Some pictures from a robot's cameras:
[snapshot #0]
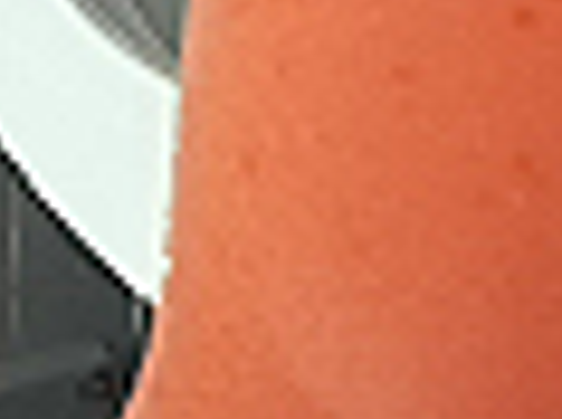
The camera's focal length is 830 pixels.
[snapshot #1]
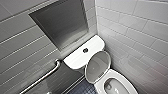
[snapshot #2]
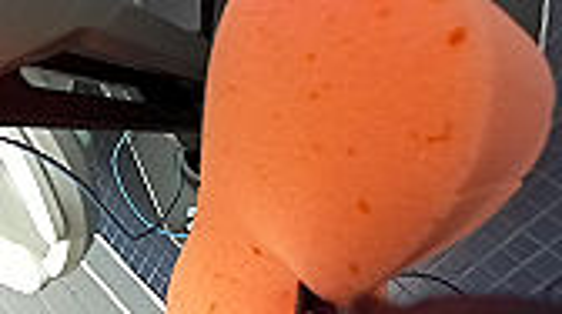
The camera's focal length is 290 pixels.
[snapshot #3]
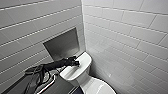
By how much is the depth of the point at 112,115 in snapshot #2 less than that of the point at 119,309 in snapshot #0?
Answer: 0.916 metres
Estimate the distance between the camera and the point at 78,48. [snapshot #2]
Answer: 0.148 metres
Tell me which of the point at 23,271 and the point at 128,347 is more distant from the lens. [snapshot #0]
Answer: The point at 128,347
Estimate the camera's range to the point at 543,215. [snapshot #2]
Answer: 0.557 metres
